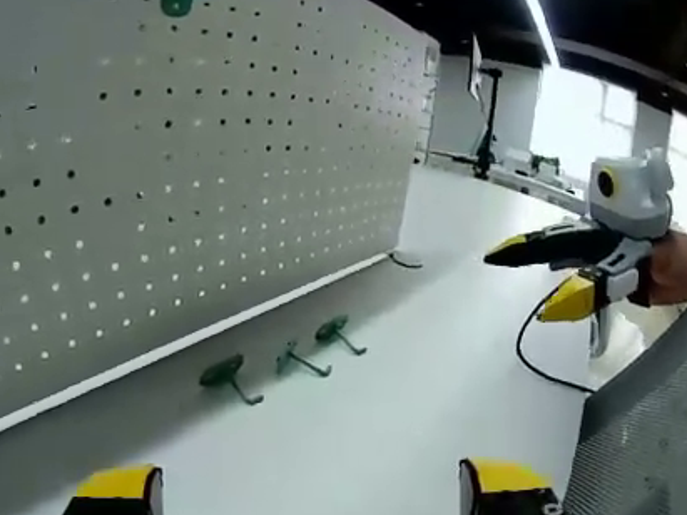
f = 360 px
Q1. Point (358, 360) vs point (535, 184): is the first one nearer the camera?
Options: Yes | No
A1. Yes

Q2. Estimate depth: point (82, 52).
Options: 9.3 cm | 15.6 cm | 26.2 cm
A2. 15.6 cm

Q3. Find which of point (447, 77) and point (315, 32) lies farther from the camera.
Options: point (447, 77) | point (315, 32)
A3. point (447, 77)

Q4. ok so point (545, 89) and point (400, 121), which one is further away from the camera in this shot
Options: point (545, 89) | point (400, 121)
A4. point (545, 89)

Q5. How long would a straight line from point (82, 52) to point (315, 32) be?
Options: 22.5 cm | 92.5 cm | 45.6 cm
A5. 22.5 cm

Q6. How far is it from point (545, 89) over to point (400, 121)?
Options: 547.2 cm | 272.8 cm
A6. 547.2 cm

Q7. What's the length of the vector from point (535, 184) to point (358, 360)?
Options: 233.7 cm | 351.4 cm
A7. 351.4 cm

